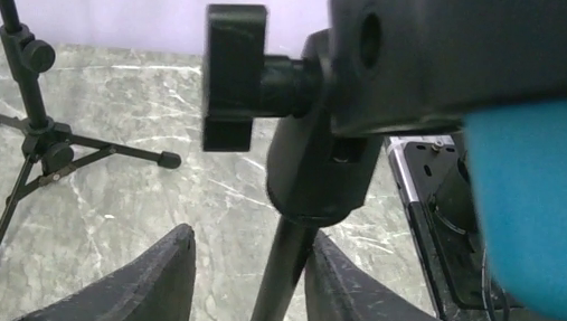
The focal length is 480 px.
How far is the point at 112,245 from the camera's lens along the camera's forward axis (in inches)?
15.71

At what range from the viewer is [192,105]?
0.543 metres

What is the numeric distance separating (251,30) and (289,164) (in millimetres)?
31

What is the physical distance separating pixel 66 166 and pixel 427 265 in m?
0.338

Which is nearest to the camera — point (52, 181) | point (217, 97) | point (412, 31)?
point (412, 31)

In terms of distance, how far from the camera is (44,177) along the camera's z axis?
1.348ft

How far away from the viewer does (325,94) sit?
88 mm

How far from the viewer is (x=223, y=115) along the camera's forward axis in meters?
0.087

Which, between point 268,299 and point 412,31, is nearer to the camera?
point 412,31

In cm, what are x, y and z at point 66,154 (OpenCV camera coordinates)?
(-17.7, -0.5, 38.8)

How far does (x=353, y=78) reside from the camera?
7.9cm

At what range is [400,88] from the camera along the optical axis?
0.221 ft

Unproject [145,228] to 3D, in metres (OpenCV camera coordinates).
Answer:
(-0.120, 0.060, 0.417)

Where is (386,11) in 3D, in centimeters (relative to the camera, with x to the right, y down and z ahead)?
(1.4, -2.1, 6.9)

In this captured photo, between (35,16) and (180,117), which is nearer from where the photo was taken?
(180,117)

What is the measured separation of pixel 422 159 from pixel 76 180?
1.164 ft

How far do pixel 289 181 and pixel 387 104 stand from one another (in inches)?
1.44

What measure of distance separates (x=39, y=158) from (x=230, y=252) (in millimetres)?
175

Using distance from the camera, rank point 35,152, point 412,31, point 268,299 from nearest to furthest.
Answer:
point 412,31 < point 268,299 < point 35,152

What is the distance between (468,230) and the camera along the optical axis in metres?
0.458

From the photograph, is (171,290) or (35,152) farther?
(35,152)

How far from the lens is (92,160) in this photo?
42.8cm
